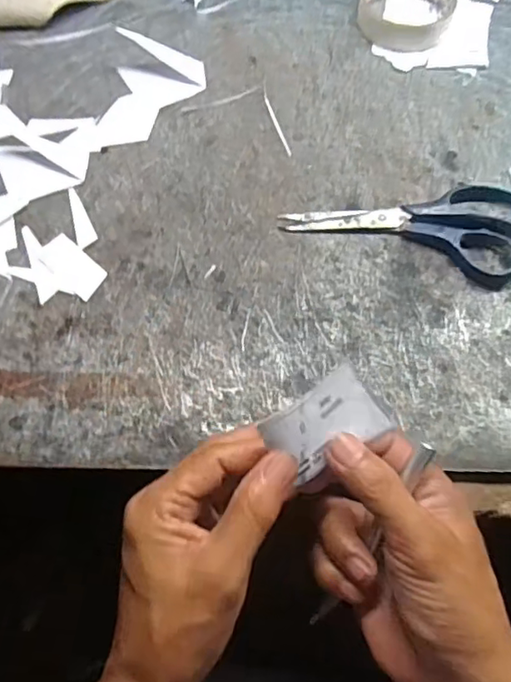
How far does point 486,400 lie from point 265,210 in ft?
0.67

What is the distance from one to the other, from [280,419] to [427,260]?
0.20m

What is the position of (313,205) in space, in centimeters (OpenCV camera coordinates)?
(4.3, -10.1, 42.9)

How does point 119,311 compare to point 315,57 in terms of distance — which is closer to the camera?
point 119,311

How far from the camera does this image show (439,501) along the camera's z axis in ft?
0.94

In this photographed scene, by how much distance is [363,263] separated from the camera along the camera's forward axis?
0.41 metres

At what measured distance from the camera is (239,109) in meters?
0.47

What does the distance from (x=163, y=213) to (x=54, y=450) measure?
0.602 ft

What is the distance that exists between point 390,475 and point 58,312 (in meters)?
0.24

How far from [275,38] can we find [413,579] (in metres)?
0.45

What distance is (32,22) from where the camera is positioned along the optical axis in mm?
496

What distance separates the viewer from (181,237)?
1.365 ft

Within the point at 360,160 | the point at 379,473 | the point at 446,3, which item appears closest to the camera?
the point at 379,473

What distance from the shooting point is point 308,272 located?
40.5cm

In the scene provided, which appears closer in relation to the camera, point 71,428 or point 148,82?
point 71,428

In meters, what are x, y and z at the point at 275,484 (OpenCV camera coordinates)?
(0.009, 0.065, 0.265)

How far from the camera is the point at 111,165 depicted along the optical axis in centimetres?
44.3

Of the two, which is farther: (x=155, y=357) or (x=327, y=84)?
(x=327, y=84)

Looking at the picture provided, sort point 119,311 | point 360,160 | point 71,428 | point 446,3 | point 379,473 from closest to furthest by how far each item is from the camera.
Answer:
point 379,473
point 71,428
point 119,311
point 360,160
point 446,3

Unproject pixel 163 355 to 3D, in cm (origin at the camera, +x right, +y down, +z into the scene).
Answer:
(-6.0, 1.0, 37.7)

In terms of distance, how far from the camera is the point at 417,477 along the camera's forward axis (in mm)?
288

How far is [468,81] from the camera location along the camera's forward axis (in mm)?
485

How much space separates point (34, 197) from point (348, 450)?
0.988 feet
